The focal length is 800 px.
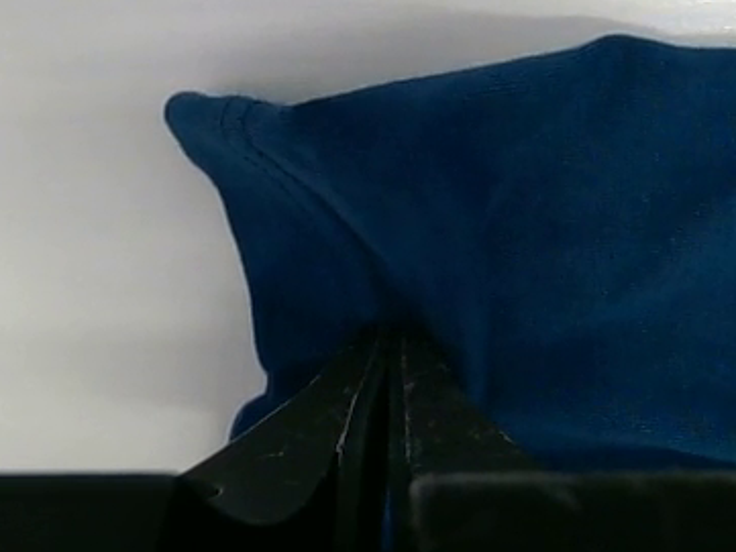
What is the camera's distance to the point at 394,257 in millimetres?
143

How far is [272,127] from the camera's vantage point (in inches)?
5.62

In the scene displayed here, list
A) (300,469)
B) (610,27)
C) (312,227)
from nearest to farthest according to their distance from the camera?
(300,469), (610,27), (312,227)

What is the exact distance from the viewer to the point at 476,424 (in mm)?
94

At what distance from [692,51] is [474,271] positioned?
5.1cm

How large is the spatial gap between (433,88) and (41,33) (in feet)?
0.252

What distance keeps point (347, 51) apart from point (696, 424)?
0.089 meters

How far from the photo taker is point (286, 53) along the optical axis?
14.2 cm

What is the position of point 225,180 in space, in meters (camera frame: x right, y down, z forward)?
(-0.026, -0.018, 0.150)

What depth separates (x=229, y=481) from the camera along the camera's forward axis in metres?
0.077

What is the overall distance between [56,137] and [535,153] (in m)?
0.093

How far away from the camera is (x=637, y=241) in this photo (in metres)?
0.131

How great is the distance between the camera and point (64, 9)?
15.1cm

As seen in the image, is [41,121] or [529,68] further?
[41,121]

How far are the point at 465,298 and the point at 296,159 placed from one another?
0.039m

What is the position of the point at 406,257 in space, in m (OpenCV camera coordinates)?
(0.007, -0.003, 0.142)

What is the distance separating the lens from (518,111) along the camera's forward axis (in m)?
0.130

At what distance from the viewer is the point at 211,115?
0.146 meters

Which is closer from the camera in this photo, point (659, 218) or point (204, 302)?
point (659, 218)

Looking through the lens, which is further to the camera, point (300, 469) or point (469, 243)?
point (469, 243)

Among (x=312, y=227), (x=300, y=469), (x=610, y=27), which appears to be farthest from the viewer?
(x=312, y=227)

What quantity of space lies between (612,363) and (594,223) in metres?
0.025

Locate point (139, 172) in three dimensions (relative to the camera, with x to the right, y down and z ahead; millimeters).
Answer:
(-44, -20, 156)
